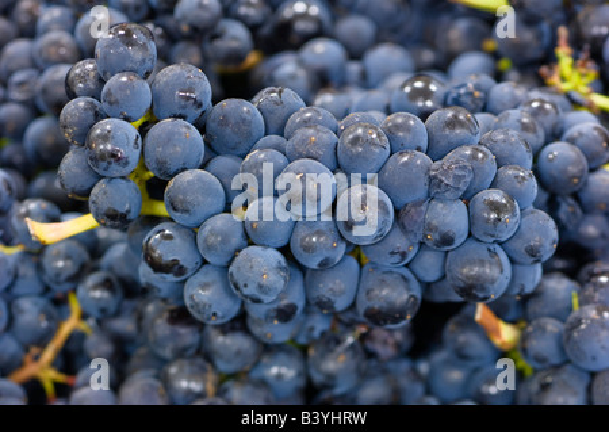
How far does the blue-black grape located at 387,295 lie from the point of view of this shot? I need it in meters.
That's 0.221 m.
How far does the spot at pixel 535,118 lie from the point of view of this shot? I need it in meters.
That's 0.241 m.
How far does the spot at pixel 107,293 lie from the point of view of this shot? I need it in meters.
That's 0.250 m.
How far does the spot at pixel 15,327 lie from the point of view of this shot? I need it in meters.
That's 0.251 m.
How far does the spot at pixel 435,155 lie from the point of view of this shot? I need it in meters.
That's 0.221 m.
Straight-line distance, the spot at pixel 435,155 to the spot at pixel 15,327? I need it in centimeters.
Looks like 11.2 cm.
